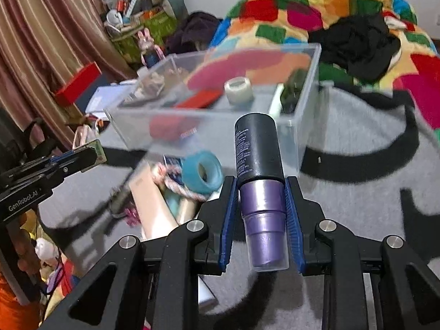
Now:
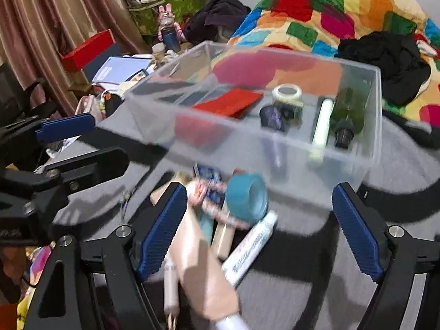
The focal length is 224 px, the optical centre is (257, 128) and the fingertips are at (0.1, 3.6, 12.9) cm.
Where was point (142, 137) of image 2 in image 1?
[126, 146]
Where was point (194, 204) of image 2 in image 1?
[158, 184]
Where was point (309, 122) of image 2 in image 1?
[265, 107]
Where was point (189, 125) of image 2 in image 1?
[160, 124]
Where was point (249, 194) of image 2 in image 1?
[199, 168]
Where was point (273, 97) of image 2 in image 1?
[226, 92]
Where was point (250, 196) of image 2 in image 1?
[202, 170]
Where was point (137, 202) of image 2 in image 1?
[122, 196]
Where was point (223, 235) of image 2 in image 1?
[186, 208]
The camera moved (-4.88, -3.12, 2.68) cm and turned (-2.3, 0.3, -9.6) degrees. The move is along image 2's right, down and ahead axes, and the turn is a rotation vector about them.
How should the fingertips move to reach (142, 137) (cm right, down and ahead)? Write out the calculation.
In image 1: (126, 146)
Lens distortion: too large to triangulate
Depth by eye ~ 25.8 cm
Right of the camera ~ -14.7 cm
Down from the camera ~ 1.1 cm
Offset = (right, down, depth) - fingertips = (-14.7, 1.1, 25.8) - (0.1, 3.6, 12.9) = (-14.8, -2.5, 12.9) cm
Between the fingers? no
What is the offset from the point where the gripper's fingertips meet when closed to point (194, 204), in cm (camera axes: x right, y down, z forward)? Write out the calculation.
In image 1: (158, 184)
Lens distortion: significant, but it mostly cancels in the depth
Without the rotation = (158, 184) rotated by (2.3, -0.3, 9.6) degrees = (150, 157)
Shift in y = 157 - 204 = -47 px
Pixels from centre = 157 - 128 = 29 px
Depth = (focal length * move down - pixels from centre * move ahead) / shift = (224 * (-3.12) - 29 * 2.68) / (-47) = (-698.88 - 77.72) / (-47) = -776.6 / (-47) = 16.5 cm
Right of the camera ~ -5.1 cm
Down from the camera ~ 6.0 cm
Offset = (right, down, depth) - fingertips = (-5.1, 6.0, 16.5) - (0.1, 3.6, 12.9) = (-5.2, 2.4, 3.6) cm
Between the fingers? no
